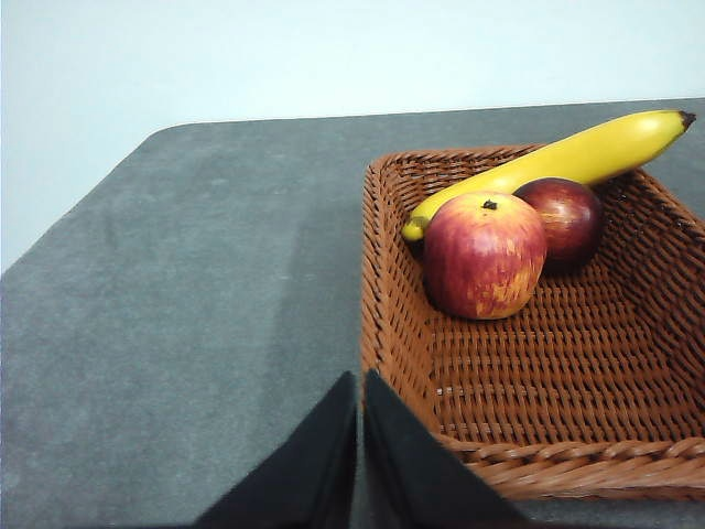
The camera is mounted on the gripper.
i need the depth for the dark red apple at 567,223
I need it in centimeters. 30.7 centimeters
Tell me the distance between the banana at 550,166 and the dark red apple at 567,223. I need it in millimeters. 60 millimeters
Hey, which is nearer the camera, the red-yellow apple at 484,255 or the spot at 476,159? the red-yellow apple at 484,255
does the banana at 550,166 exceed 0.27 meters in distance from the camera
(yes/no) yes
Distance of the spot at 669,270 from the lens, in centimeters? 29.4 centimeters
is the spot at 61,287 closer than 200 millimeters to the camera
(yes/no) no
